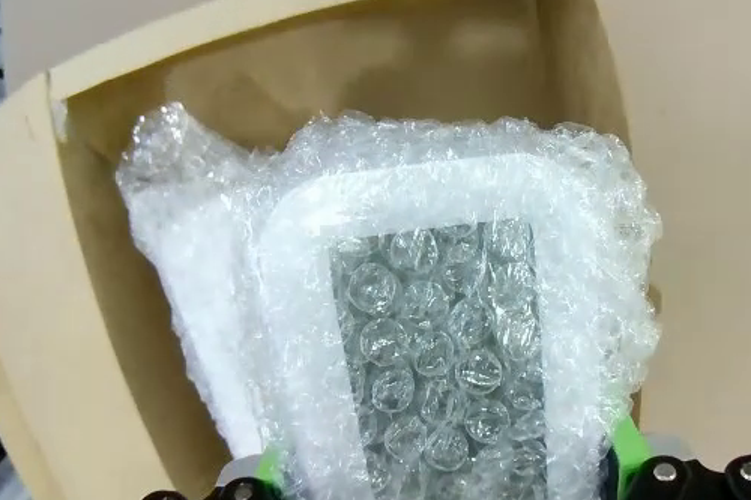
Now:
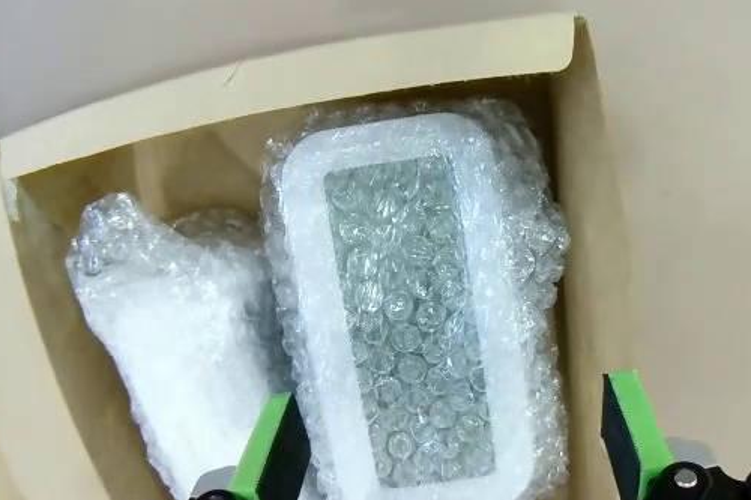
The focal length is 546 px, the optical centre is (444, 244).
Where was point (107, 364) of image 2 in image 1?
[145, 289]
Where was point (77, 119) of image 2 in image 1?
[131, 39]
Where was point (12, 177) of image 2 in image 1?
[63, 99]
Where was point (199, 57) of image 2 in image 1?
hidden
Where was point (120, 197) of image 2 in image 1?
[173, 105]
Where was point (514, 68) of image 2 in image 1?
out of view
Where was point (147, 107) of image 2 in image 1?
[199, 20]
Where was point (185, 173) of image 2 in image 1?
[217, 115]
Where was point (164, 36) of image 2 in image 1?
out of view
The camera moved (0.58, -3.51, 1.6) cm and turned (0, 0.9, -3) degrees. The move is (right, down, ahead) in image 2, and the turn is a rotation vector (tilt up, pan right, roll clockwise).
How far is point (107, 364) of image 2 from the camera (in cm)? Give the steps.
Same point in image 1: (145, 289)
Lens distortion: too large to triangulate
Depth by eye ≈ 18.2 cm
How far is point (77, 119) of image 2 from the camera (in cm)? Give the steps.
Same point in image 1: (131, 39)
Lens distortion: too large to triangulate
Depth by eye ≈ 12.7 cm
